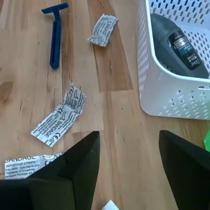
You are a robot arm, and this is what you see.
the blue razor seen at (53, 35) distance (gripper tips) = 21.3 cm
